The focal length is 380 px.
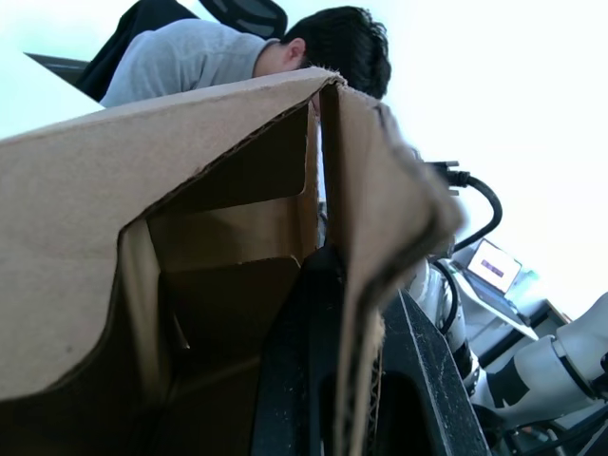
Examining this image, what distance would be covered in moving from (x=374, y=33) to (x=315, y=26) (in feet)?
0.427

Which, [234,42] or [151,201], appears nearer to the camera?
[151,201]

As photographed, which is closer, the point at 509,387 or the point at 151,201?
the point at 151,201

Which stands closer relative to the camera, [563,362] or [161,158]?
[161,158]

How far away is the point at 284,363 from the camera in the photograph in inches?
2.42

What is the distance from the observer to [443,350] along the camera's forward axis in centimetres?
6.5

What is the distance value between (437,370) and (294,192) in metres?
0.072

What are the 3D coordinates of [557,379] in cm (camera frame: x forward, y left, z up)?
(31.4, -21.5, -12.9)

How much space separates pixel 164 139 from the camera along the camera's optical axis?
0.055 m

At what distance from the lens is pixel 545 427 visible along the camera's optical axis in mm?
332

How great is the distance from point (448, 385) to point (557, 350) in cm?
34.1

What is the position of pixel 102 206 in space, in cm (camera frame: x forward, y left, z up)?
(5.3, 2.9, 0.3)

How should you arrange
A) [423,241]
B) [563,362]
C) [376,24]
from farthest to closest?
1. [376,24]
2. [563,362]
3. [423,241]

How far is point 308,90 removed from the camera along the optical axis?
0.196ft

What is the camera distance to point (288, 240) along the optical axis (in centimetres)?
13.9

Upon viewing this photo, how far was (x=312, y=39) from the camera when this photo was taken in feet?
2.683

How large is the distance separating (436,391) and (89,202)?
0.060m

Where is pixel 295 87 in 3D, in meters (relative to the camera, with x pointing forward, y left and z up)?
(0.059, 0.001, 0.022)

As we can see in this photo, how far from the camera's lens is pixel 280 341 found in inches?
2.53

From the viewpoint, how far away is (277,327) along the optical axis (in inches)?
2.63

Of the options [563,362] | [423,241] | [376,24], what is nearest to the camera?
[423,241]

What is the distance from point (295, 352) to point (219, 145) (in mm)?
36
